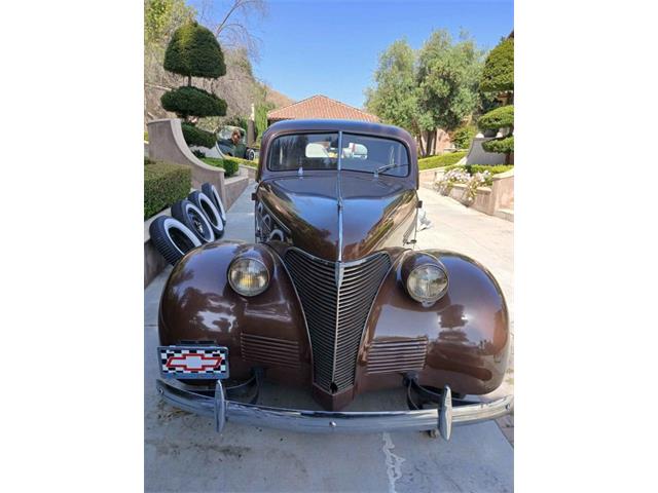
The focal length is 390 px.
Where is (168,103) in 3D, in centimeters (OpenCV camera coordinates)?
(-457, -407, 1106)

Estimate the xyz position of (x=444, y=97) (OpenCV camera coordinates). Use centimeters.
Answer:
(671, -868, 2261)

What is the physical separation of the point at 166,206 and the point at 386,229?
17.6 ft

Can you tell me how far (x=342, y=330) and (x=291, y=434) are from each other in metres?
0.84

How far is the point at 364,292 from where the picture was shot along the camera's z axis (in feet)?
6.88

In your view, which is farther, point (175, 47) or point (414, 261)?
point (175, 47)

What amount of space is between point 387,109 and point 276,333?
79.9 ft

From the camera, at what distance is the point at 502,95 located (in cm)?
1534

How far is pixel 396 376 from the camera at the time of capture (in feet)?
7.03

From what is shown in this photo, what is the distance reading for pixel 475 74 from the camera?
21953 millimetres

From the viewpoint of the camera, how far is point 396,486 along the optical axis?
2.04m

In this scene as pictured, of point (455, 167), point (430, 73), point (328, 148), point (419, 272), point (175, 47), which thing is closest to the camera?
point (419, 272)

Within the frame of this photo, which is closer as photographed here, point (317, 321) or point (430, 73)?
point (317, 321)

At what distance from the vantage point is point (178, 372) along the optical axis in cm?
206

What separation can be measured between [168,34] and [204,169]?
9.52m

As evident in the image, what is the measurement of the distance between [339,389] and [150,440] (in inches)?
47.3

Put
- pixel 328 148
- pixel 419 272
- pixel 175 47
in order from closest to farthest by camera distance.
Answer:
pixel 419 272 < pixel 328 148 < pixel 175 47

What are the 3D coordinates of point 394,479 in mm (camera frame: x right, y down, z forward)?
(350, 1247, 2088)

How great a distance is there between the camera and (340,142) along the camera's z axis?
130 inches

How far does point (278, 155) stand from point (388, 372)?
87.4 inches

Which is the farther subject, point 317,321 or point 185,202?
point 185,202

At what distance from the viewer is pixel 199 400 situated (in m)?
1.96

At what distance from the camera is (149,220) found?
5.47 metres
